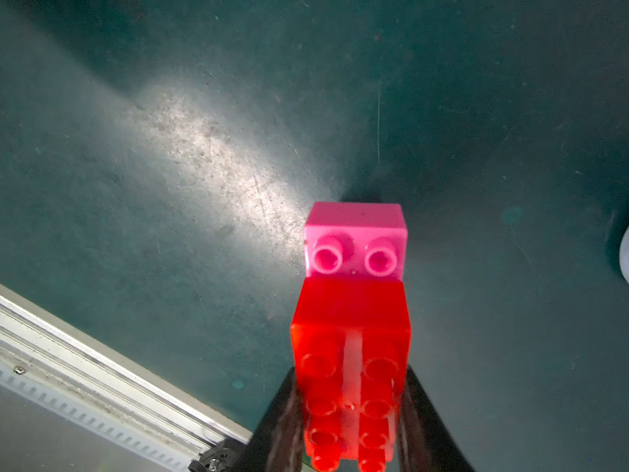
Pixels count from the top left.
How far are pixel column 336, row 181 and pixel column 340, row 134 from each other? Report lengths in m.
0.027 m
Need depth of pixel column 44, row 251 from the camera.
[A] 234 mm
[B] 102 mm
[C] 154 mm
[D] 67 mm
[A]
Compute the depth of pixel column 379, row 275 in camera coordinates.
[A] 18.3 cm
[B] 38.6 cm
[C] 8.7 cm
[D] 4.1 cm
[C]
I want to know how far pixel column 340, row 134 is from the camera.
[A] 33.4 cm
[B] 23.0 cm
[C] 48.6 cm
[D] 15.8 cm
[D]
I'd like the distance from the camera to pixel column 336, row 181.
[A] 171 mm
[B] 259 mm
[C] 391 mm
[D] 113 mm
[A]
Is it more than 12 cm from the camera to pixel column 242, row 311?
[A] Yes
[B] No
[A]
